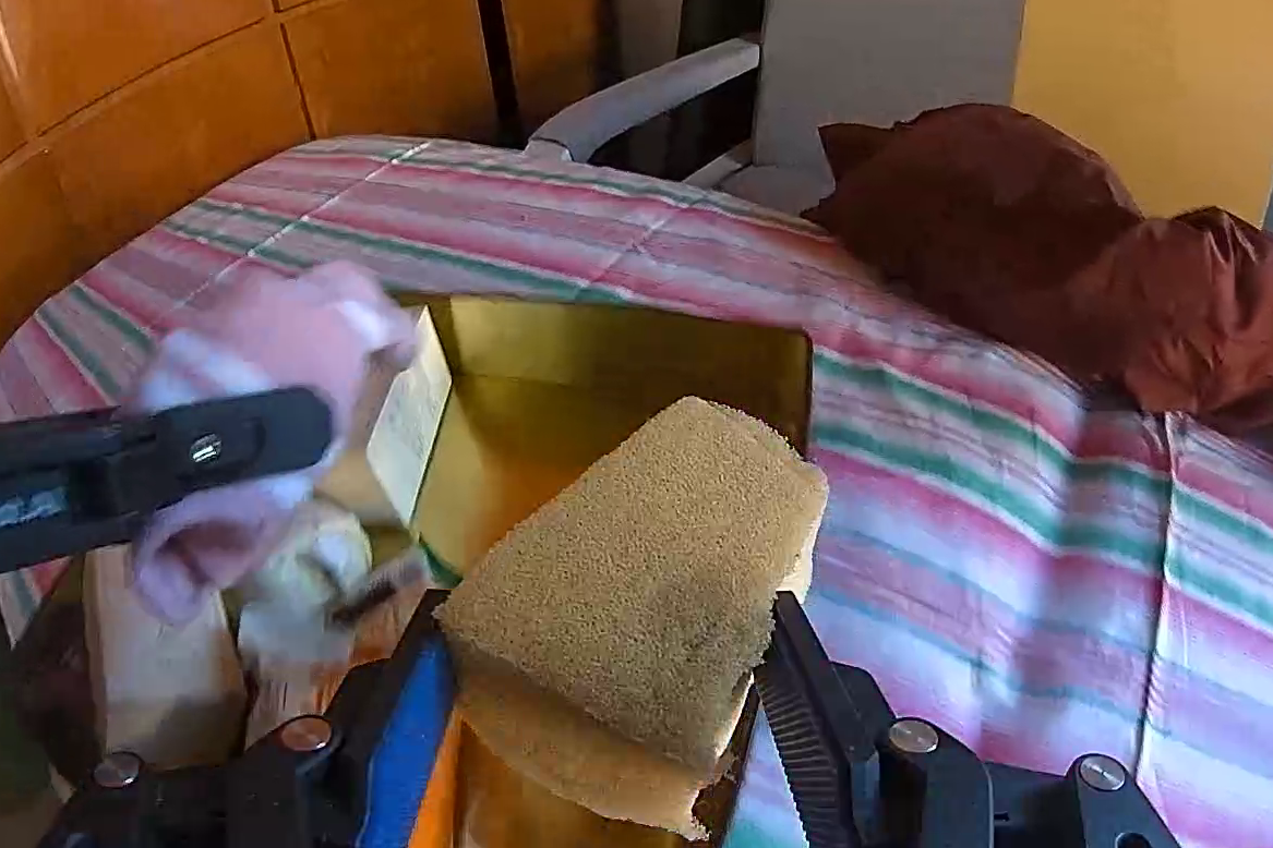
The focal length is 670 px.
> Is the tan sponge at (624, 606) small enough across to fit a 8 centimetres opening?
yes
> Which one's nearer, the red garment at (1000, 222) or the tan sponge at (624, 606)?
Closer: the tan sponge
